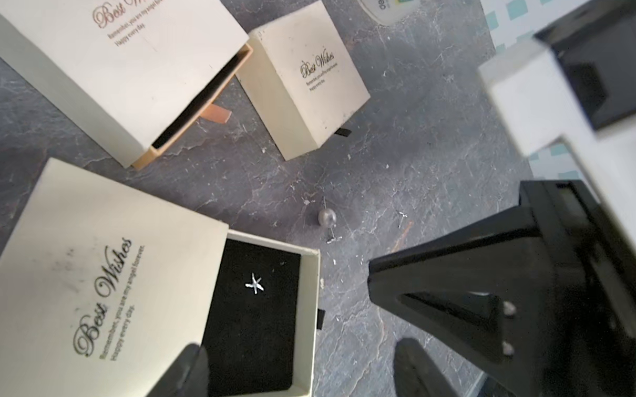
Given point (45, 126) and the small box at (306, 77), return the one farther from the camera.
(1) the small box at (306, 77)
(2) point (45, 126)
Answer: (1)
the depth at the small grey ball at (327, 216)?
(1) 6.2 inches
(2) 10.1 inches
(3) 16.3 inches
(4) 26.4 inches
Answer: (2)
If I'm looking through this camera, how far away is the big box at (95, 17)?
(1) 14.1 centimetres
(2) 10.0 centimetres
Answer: (1)
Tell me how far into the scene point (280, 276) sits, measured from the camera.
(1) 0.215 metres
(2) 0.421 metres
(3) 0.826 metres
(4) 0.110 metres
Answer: (1)
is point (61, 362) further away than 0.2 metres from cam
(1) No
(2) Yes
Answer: (1)
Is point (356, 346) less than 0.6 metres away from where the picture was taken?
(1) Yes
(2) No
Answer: (1)
